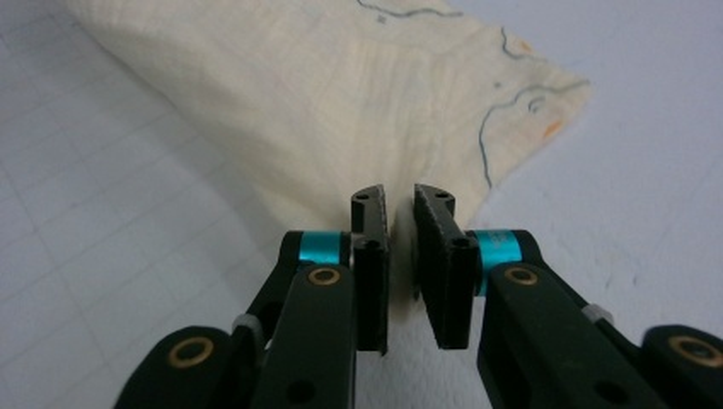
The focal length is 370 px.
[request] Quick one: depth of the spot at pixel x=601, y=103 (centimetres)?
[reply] 17.5 cm
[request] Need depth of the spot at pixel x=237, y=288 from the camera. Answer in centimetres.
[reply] 12.4 cm
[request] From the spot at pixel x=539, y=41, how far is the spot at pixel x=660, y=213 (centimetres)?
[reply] 10.6 cm
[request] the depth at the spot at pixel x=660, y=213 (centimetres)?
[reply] 14.6 cm
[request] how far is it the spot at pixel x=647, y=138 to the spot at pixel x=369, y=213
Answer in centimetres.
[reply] 15.0 cm
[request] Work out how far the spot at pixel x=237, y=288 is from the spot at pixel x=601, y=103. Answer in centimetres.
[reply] 18.1 cm
